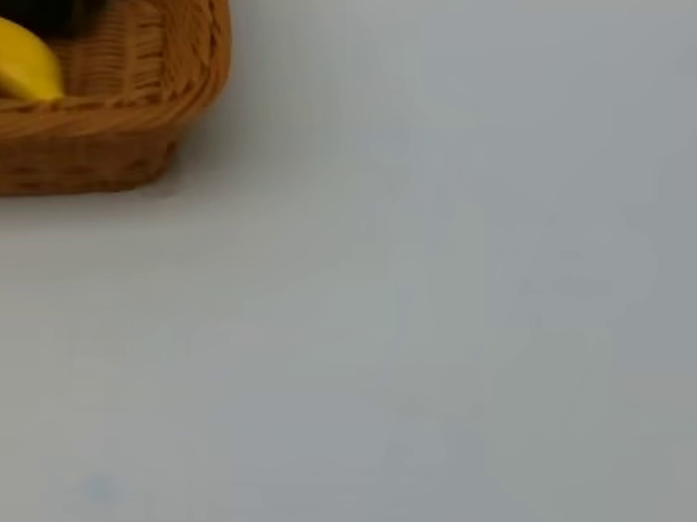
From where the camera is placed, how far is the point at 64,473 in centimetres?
42.4

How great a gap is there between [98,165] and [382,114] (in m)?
0.137

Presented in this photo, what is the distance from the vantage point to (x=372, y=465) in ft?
1.396

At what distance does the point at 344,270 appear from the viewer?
494mm

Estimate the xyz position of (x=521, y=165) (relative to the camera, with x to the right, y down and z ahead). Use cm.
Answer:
(7.8, -4.3, 54.1)

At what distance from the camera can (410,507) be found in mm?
413

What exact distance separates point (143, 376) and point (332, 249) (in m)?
0.099

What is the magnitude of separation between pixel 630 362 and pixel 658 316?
0.028 meters

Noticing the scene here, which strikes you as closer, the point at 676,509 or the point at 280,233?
the point at 676,509

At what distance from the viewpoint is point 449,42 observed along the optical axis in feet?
1.989

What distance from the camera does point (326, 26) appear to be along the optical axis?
2.021ft

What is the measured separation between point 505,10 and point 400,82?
82 millimetres

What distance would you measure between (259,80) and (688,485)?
0.286 m

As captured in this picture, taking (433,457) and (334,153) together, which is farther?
(334,153)

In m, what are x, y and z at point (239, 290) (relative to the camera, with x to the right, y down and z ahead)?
(-0.045, 0.012, 0.486)

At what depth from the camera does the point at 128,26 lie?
0.614 m

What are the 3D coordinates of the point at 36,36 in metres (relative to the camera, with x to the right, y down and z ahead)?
(-0.144, -0.103, 0.560)

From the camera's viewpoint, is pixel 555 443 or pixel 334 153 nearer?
pixel 555 443

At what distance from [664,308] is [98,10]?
32.7 cm

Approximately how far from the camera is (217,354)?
1.518ft

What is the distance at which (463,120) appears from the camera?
0.563 meters
